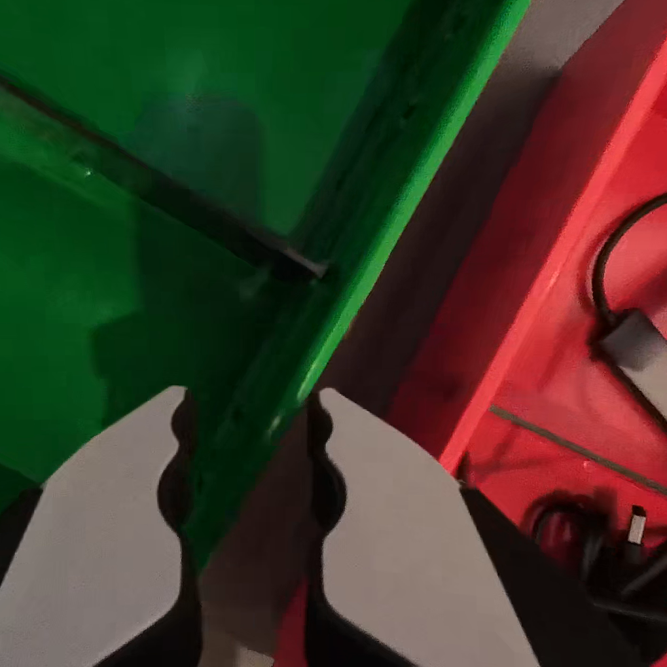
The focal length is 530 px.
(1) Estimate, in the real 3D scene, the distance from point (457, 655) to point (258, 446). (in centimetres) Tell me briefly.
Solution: In the real scene, point (457, 655) and point (258, 446) are separated by 7.7 cm, point to point.
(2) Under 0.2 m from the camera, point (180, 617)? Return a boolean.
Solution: true
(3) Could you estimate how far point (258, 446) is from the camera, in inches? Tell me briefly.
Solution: The depth of point (258, 446) is 5.1 in.
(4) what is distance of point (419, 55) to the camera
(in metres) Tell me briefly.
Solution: Relative to the camera, point (419, 55) sits at a depth of 0.209 m.
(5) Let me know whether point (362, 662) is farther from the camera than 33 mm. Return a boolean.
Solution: true
